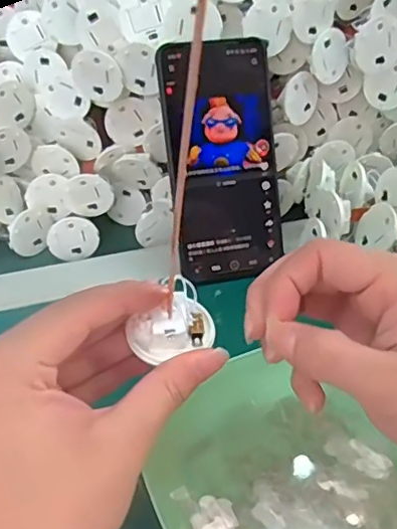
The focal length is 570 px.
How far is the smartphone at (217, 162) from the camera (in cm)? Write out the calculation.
Edges: (209, 41), (230, 281)
Actual span across the line of sight ≈ 17.1 cm
Span in pixels = sqrt((230 - 209)^2 + (281 - 41)^2) = 241 px
Distance = focal length * actual span / span in pixels = 570 * 17.1 / 241 = 40.4 cm
